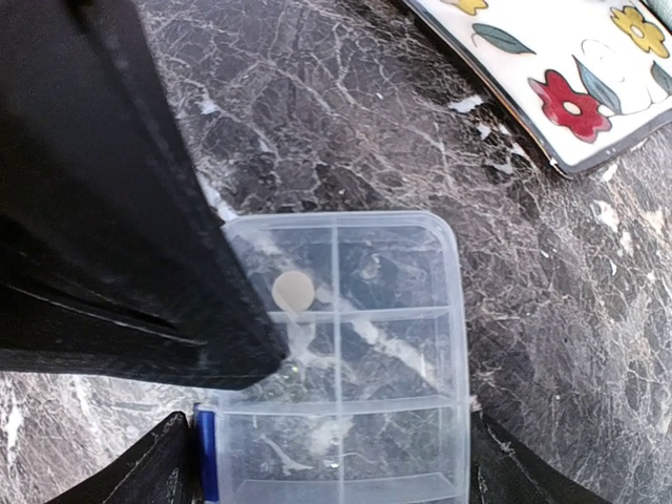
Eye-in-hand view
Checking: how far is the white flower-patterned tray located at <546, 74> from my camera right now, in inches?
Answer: 4.9
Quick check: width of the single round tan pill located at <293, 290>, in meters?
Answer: 0.013
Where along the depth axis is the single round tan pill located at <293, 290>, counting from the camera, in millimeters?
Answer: 109
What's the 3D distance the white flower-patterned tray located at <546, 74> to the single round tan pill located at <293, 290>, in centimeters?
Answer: 14.1
